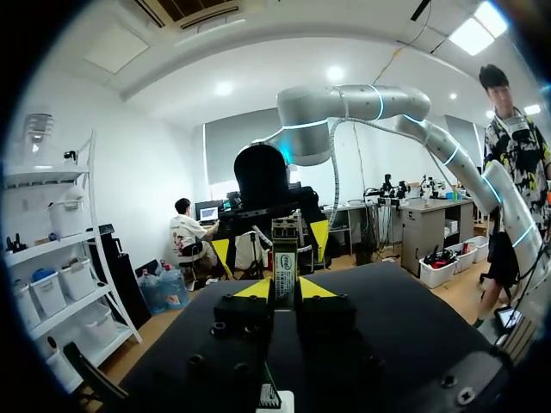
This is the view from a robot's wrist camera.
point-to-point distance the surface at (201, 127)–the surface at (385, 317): 3.80 meters
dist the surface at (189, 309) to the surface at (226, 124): 3.26 meters
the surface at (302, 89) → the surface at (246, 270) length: 1.87 meters
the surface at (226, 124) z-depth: 2.97 meters
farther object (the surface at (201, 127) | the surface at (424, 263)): The surface at (201, 127)
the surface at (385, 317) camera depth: 0.30 meters
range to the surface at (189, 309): 0.42 meters
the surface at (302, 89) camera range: 0.30 meters
